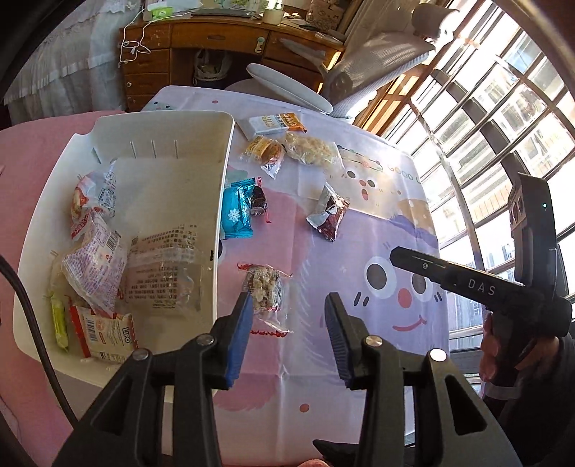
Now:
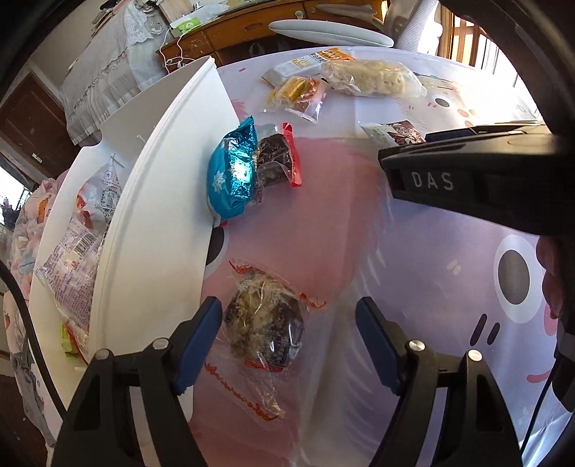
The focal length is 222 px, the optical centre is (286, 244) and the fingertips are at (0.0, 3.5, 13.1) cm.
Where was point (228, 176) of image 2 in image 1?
[241, 213]
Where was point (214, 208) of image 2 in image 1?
[224, 229]
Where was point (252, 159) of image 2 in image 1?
[249, 203]
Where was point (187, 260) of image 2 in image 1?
[216, 261]
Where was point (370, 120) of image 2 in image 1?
[306, 183]
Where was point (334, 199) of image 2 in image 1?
[285, 231]
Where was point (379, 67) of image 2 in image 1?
[321, 148]
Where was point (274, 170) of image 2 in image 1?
[259, 211]
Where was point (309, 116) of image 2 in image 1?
[272, 174]
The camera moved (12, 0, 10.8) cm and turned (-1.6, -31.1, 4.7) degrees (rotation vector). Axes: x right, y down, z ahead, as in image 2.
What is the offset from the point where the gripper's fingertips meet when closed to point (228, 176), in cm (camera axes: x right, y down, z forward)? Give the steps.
In image 1: (241, 213)
Lens distortion: small
Without the rotation = (241, 213) rotated by (1.6, 31.1, -4.7) degrees = (362, 204)
Shift in x = 362 - 228 = 134 px
Pixels from centre = 362 - 286 = 76 px
Depth = (focal length · move right - pixels from centre · move ahead) / shift = (222 · 12 - 76 · 10.8) / 134 = (2664 - 820.8) / 134 = 1843.2 / 134 = 13.8 cm
Right of the camera ≈ -3.8 cm
Down from the camera ≈ -4.4 cm
Offset = (right, down, depth) - fingertips = (-3.8, -4.4, 13.8) - (0.0, 3.5, 13.1) = (-3.8, -7.9, 0.7) cm
Is that point where the fingertips would close? no
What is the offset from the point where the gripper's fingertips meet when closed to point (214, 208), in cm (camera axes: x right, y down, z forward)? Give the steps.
In image 1: (224, 229)
Lens distortion: small
Without the rotation = (224, 229) rotated by (1.6, 31.1, -4.7) degrees = (346, 223)
Shift in x = 346 - 214 = 132 px
Pixels from centre = 346 - 286 = 60 px
Depth = (focal length · move right - pixels from centre · move ahead) / shift = (222 · 12 - 60 · 10.8) / 132 = (2664 - 648) / 132 = 2016 / 132 = 15.3 cm
Right of the camera ≈ -5.2 cm
Down from the camera ≈ -2.5 cm
Offset = (right, down, depth) - fingertips = (-5.2, -2.5, 15.3) - (0.0, 3.5, 13.1) = (-5.2, -6.0, 2.2) cm
Is that point where the fingertips would close? no
